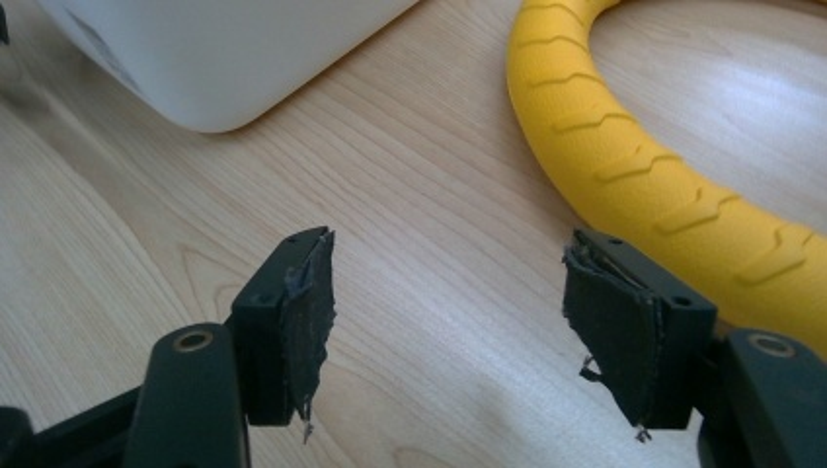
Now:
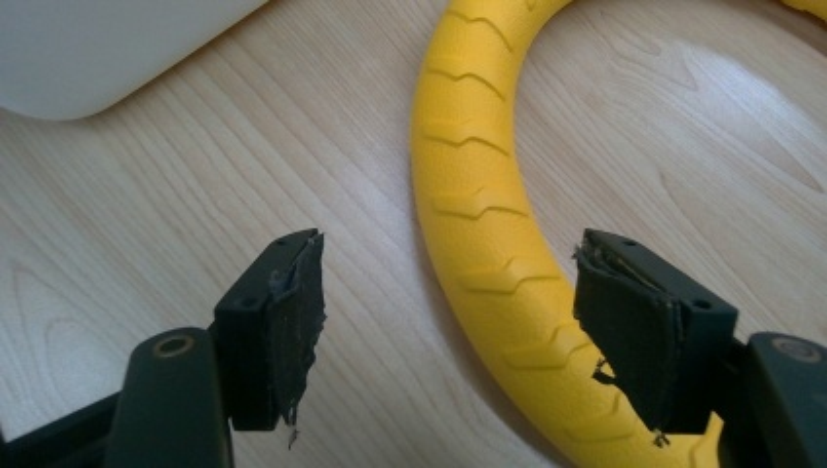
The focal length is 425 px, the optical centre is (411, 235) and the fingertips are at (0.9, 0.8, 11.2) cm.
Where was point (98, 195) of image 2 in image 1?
[247, 187]
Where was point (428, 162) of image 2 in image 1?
[539, 101]
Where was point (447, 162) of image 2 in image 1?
[559, 94]
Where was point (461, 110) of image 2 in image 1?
[558, 60]
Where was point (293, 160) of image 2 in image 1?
[409, 142]
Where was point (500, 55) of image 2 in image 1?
[575, 26]
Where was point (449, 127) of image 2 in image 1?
[553, 72]
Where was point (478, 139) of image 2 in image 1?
[581, 74]
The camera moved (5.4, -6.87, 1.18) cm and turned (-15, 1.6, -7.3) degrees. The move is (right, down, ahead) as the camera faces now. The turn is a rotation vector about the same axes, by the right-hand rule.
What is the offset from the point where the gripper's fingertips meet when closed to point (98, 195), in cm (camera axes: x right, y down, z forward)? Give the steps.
Match in image 1: (247, 187)
Lens distortion: small
With the camera's turn undone = (247, 187) rotated by (15, -1.6, 7.3) degrees = (236, 43)
Parallax in y = 43 - 195 = -152 px
Pixels from centre = 43 - 235 = -192 px
Depth = (focal length × move down - pixels from centre × move ahead) / parallax = (425 × (-6.87) - (-192) × 1.18) / (-152) = (-2919.75 - (-226.56)) / (-152) = -2693.19 / (-152) = 17.7 cm
Right of the camera ≈ -13.2 cm
Down from the camera ≈ -1.7 cm
Offset = (right, down, depth) - fingertips = (-13.2, -1.7, 17.7) - (0.9, 0.8, 11.2) = (-14.1, -2.5, 6.5) cm
Would closing now pinch that exact spot? no
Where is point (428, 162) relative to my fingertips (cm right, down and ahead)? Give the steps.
Match in image 1: (539, 101)
Lens distortion: small
With the camera's turn undone = (539, 101) rotated by (15, -1.6, 7.3) degrees = (566, -14)
Parallax in y = -14 - 162 = -176 px
Pixels from centre = -14 - 235 = -249 px
Depth = (focal length × move down - pixels from centre × move ahead) / parallax = (425 × (-6.87) - (-249) × 1.18) / (-176) = (-2919.75 - (-293.82)) / (-176) = -2625.93 / (-176) = 14.9 cm
Right of the camera = (x - centre x) × depth / focal length = (428 - 411) × 14.9 / 425 = 0.6 cm
Down from the camera = (y - centre y) × depth / focal length = (162 - 235) × 14.9 / 425 = -2.6 cm
Offset = (right, down, depth) - fingertips = (0.6, -2.6, 14.9) - (0.9, 0.8, 11.2) = (-0.3, -3.4, 3.7) cm
Would closing now pinch that exact spot? no
